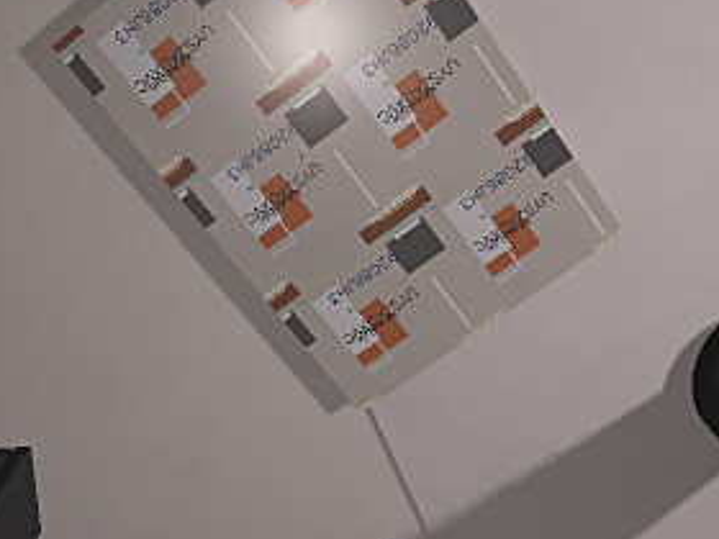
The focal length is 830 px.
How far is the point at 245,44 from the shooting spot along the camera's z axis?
0.36 metres

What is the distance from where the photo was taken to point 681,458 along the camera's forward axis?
45.6 cm

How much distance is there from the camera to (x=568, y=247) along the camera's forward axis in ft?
1.32

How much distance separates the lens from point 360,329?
40.8cm

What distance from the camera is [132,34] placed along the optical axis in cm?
35.5

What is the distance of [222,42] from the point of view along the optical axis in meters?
0.36

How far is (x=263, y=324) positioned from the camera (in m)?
0.42

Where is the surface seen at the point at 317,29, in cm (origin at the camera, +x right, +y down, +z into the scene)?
(-1.9, -10.5, 36.1)

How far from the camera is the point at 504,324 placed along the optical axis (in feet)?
1.39
